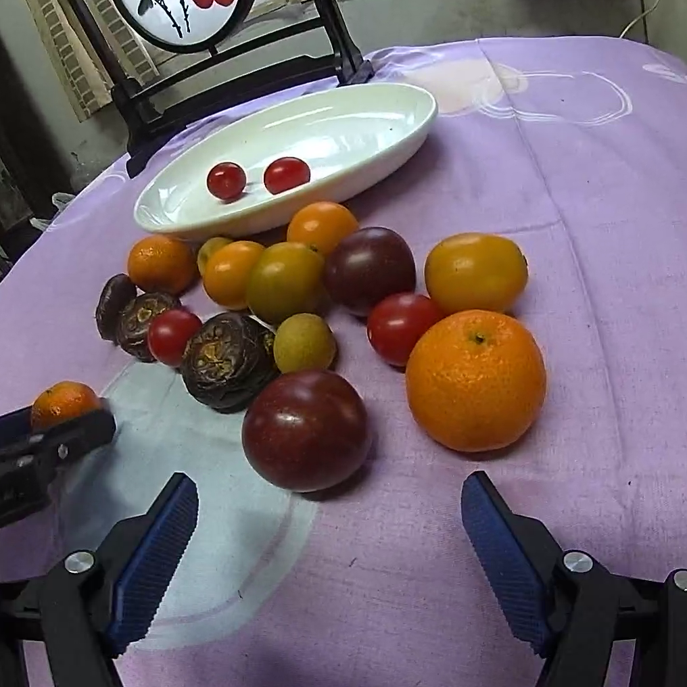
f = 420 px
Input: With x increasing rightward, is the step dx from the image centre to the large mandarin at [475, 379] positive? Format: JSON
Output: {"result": "yes"}
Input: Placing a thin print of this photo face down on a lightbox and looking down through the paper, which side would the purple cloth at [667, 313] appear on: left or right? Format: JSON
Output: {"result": "left"}
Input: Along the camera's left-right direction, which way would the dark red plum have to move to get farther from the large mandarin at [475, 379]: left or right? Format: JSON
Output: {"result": "left"}
